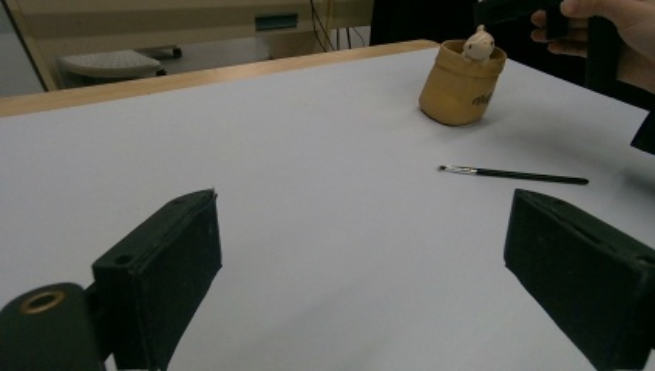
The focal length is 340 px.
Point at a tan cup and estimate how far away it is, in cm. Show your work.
Pixel: (461, 84)
Edge pixels: (432, 70), (492, 94)
Size in the image = √((492 - 432)² + (94 - 70)²) = 65 px
Actual size ≈ 7.3 cm
Depth = focal length · actual size / size in the image = 340 · 7.3 / 65 = 38.2 cm
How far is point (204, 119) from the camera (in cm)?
35.1
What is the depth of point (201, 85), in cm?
41.2
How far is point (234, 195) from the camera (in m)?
0.27
